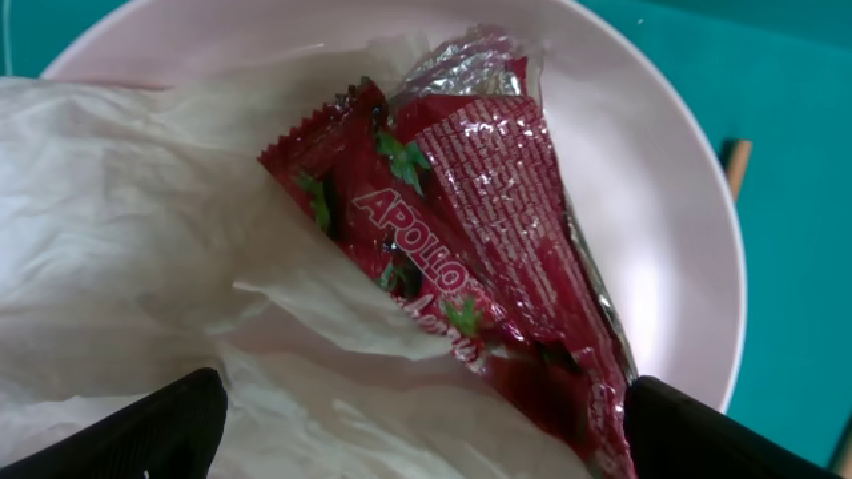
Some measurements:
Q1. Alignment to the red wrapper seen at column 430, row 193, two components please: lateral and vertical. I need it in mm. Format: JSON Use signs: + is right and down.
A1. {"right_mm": 1, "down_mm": -42}

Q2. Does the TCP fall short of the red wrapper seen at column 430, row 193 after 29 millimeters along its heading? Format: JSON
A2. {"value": false}

